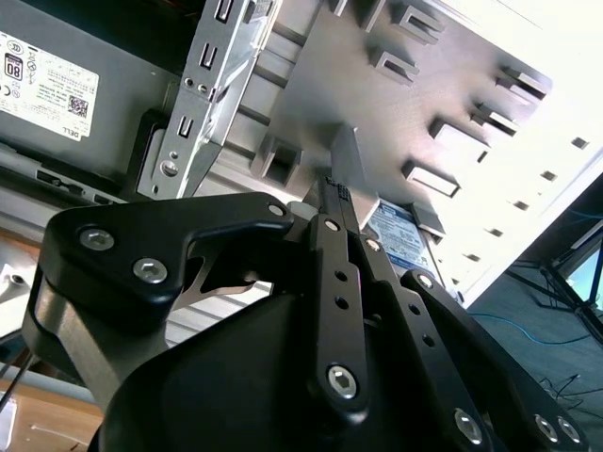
> Verify: the spot at <442, 127> has smaller depth from the camera than the spot at <554, 299>. Answer in JSON.
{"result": true}
> How far is the spot at <205, 124> located from the spot at <55, 399>? (Unit: m) Answer in JSON.
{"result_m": 0.940}
> quick q: the spot at <205, 124> under 0.091 meters from the cam? Answer in JSON.
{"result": false}
